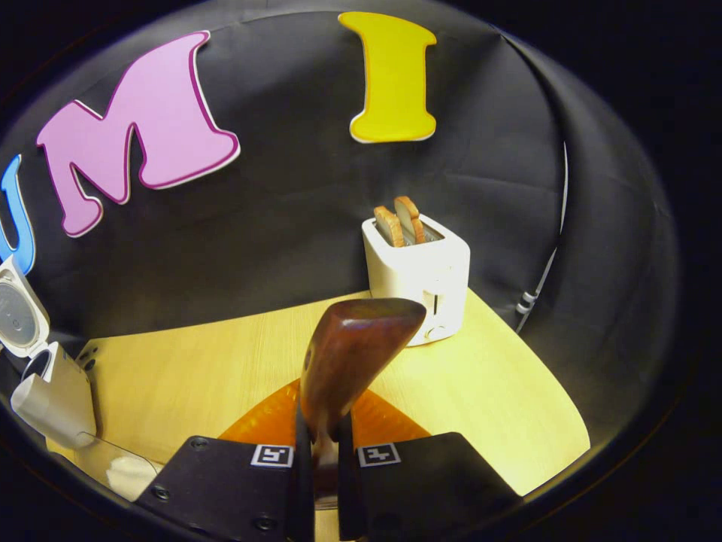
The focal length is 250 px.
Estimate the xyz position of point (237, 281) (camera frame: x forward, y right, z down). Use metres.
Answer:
(0.404, -0.225, 0.022)

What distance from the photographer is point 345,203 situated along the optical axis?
1.266 ft

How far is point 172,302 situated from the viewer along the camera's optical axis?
37.6 centimetres

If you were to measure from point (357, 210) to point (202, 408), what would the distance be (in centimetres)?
45.2

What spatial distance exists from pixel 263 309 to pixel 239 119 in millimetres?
406

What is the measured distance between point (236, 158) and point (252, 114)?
0.247 ft

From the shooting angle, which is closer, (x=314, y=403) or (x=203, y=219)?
(x=314, y=403)

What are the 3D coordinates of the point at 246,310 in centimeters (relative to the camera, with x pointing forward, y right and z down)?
(45.8, -23.6, 9.4)

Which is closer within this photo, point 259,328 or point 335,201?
point 335,201

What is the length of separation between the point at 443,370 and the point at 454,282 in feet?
0.467

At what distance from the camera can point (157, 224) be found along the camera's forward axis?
266mm

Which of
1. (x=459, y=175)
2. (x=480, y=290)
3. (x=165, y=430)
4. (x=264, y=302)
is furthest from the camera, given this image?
(x=480, y=290)

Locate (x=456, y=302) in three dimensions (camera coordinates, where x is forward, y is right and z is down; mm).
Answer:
(319, 136, 47)

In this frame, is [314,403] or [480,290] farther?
[480,290]

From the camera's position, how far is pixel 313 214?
375 mm

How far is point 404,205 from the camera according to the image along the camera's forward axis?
0.373 m

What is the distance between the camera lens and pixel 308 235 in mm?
398

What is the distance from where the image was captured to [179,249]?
0.312m

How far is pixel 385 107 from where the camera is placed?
0.943 feet

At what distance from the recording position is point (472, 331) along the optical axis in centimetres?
37.1

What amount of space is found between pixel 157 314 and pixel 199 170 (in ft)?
1.224

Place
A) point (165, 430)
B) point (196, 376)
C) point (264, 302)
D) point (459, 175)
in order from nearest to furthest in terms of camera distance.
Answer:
point (165, 430)
point (196, 376)
point (459, 175)
point (264, 302)

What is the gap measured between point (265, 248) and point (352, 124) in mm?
268
